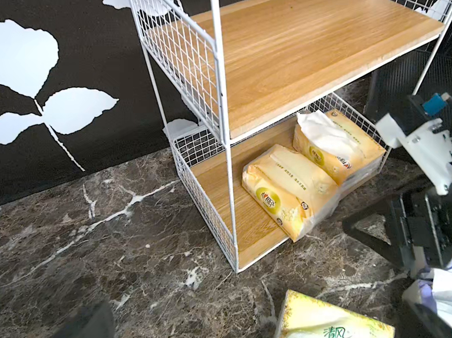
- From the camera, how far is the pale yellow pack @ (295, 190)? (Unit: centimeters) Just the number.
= 39.6
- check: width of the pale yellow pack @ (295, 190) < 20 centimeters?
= Yes
